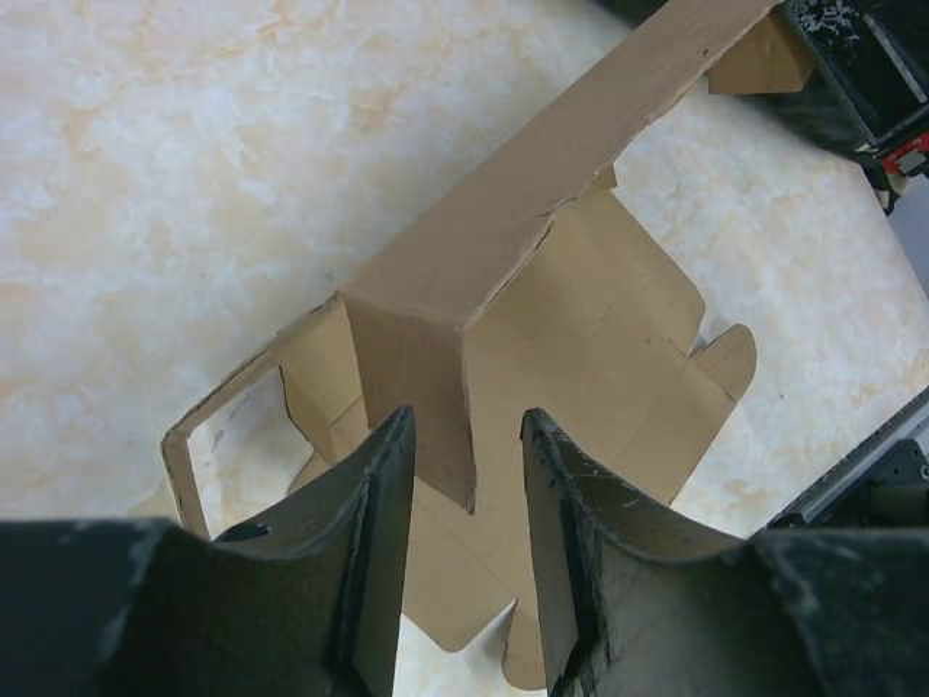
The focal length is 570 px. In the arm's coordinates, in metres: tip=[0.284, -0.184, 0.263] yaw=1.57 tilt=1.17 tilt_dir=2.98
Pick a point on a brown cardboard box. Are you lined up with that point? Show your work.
Brown cardboard box: pixel (527, 294)
Going straight down, the gripper lands at: (444, 435)
Gap right in the picture ~ 0.130 m
Gap up in the picture ~ 0.140 m
Picture right, in the arm's axes = (cos(yaw), sin(yaw)) = (cos(1.57), sin(1.57)) = (0.001, 1.000)
Picture up, in the arm's axes = (-sin(yaw), cos(yaw)) = (-1.000, 0.001)
Move = gap right * picture right + gap up * picture up = 0.130 * (0.001, 1.000) + 0.140 * (-1.000, 0.001) = (-0.140, 0.130) m
Target = tip + move = (0.284, -0.184) + (-0.140, 0.130) = (0.144, -0.054) m
Length of the move = sqrt((-0.140)**2 + 0.130**2) = 0.191 m
Lined up (within 0.02 m)? 0.191 >= 0.02, so no
